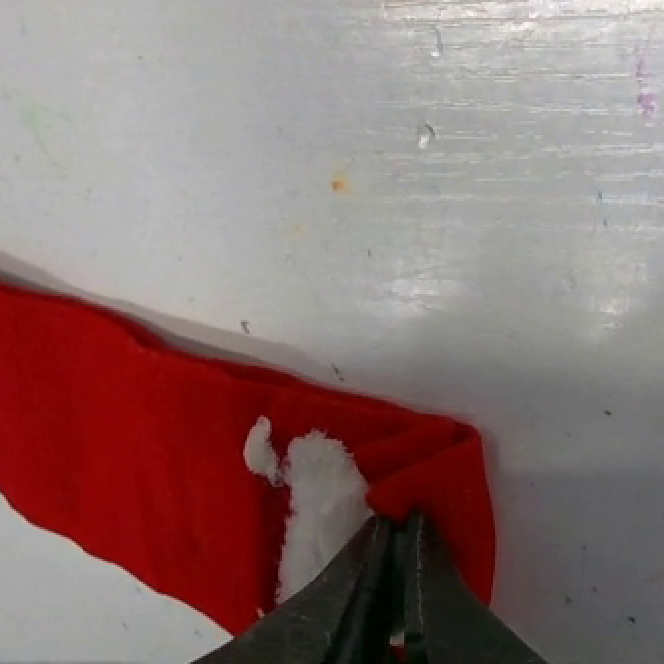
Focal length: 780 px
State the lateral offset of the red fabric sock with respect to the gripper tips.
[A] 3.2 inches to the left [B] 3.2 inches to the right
A
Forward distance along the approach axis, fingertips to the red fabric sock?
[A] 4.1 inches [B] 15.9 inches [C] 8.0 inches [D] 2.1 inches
D
